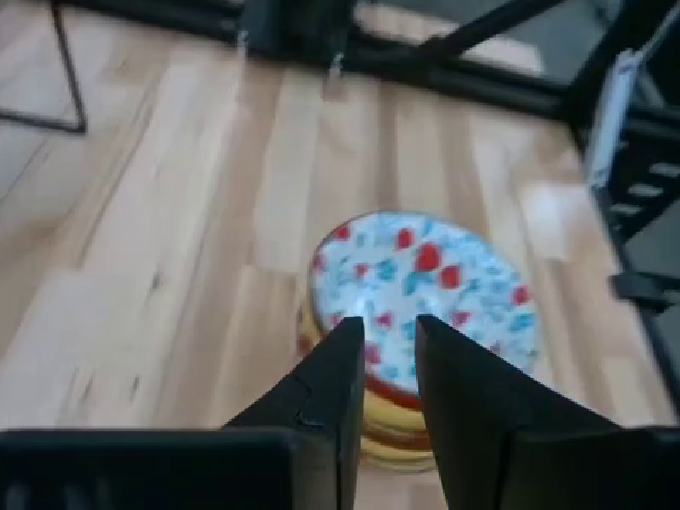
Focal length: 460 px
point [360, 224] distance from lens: 26cm
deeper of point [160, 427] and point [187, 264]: point [187, 264]
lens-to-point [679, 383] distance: 38cm
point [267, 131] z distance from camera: 46cm
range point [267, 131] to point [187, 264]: 17cm
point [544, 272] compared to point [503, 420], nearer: point [503, 420]
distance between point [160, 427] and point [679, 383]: 42cm
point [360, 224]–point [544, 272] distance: 25cm
